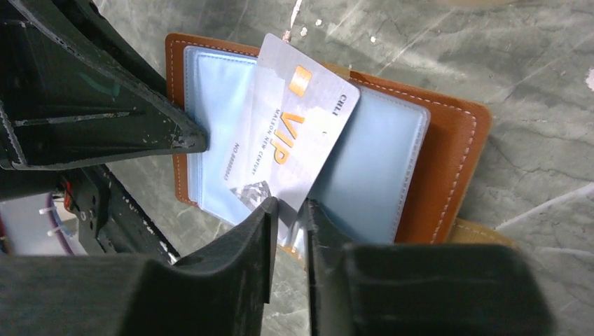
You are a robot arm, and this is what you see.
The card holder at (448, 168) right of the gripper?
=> yep
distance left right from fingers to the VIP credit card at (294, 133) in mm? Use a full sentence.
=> Measured left/right from the fingertips, the VIP credit card at (294, 133) sits 2 mm right.
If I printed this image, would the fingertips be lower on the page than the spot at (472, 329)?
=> Nope.
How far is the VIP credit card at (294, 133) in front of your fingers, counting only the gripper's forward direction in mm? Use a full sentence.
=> In the gripper's forward direction, the gap from the tips to the VIP credit card at (294, 133) measures 14 mm.
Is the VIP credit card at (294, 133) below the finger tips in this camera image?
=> Nope.
